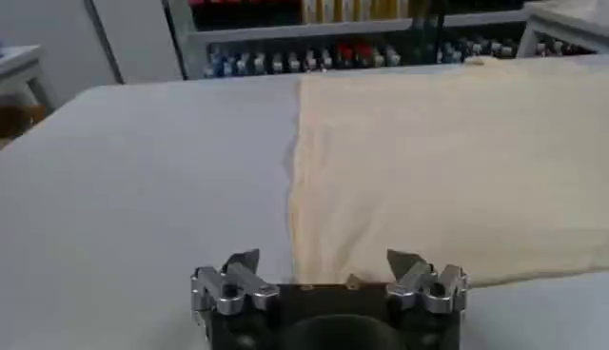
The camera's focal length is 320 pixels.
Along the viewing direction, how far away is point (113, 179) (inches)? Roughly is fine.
14 inches
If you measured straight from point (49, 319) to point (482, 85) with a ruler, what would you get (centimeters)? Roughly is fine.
62 centimeters
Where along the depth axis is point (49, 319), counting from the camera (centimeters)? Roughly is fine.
22 centimeters
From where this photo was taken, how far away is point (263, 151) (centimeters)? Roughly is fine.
39 centimeters
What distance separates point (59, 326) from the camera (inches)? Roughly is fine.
8 inches
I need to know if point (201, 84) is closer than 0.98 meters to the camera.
yes
